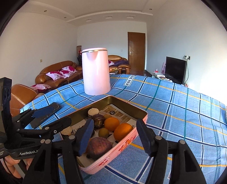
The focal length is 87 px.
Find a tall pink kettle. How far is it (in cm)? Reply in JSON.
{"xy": [96, 71], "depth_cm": 36.0}
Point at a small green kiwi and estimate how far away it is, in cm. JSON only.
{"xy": [103, 132], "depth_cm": 19.3}
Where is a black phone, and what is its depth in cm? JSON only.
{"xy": [45, 115], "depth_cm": 24.9}
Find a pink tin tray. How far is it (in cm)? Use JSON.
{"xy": [122, 144], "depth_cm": 14.7}
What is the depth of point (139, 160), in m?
0.140
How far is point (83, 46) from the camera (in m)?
3.660
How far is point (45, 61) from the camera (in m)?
1.979
